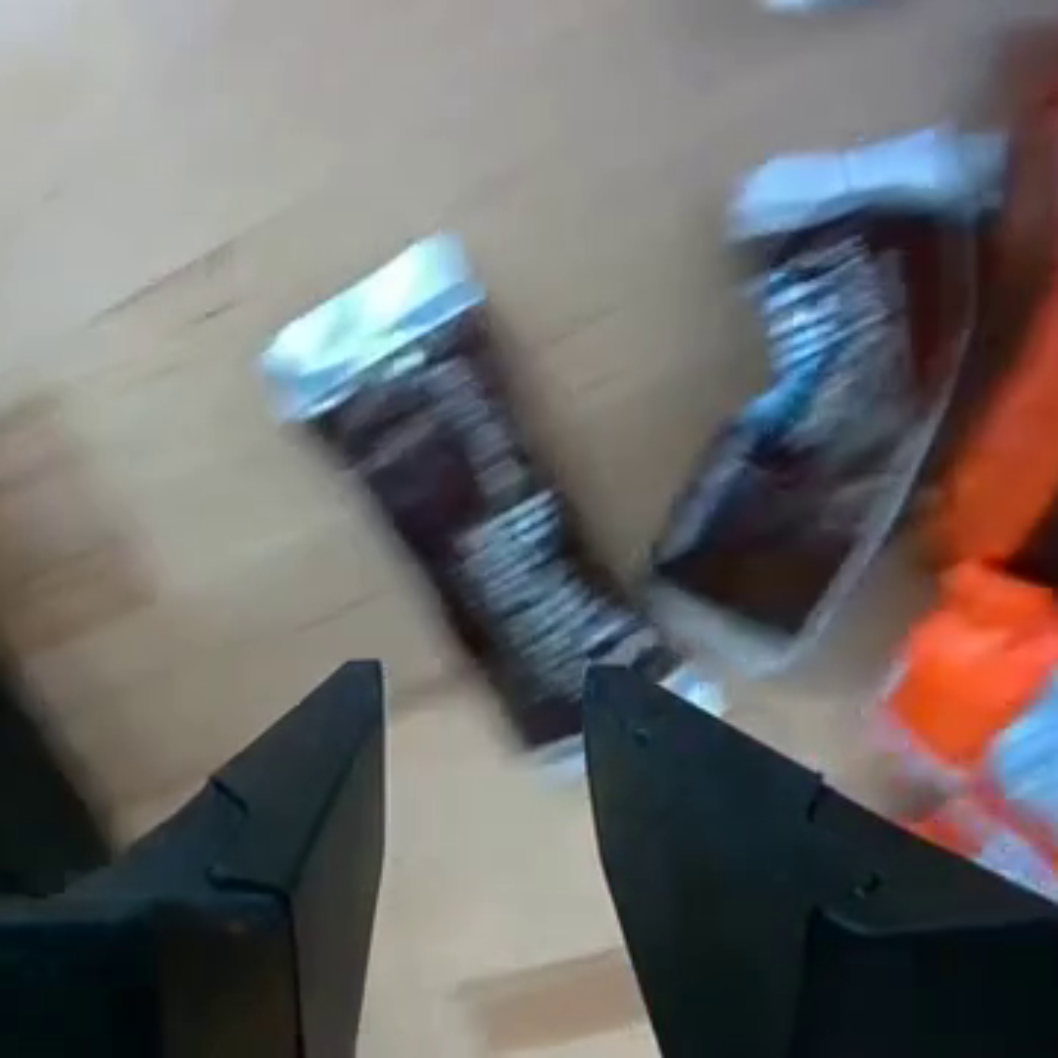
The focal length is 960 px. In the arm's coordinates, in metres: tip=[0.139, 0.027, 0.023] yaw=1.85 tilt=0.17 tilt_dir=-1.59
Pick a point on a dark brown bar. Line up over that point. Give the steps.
Dark brown bar: pixel (468, 545)
Where the gripper would land: (505, 617)
Offset right in the image: about -0.006 m
Offset up in the image: about 0.010 m
Image right, in the arm's axes = (cos(yaw), sin(yaw)) = (cos(1.85), sin(1.85)) = (-0.276, 0.961)
Image up, in the arm's axes = (-sin(yaw), cos(yaw)) = (-0.961, -0.276)
Move = offset right * image right + offset up * image up = -0.006 * (-0.276, 0.961) + 0.010 * (-0.961, -0.276) = (-0.008, -0.009) m
Goal = tip + move = (0.139, 0.027) + (-0.008, -0.009) = (0.131, 0.018) m
Distance to move = sqrt((-0.008)^2 + (-0.009)^2) = 0.012 m
Lined up before the move (within 0.02 m)? 0.012 < 0.02, so yes
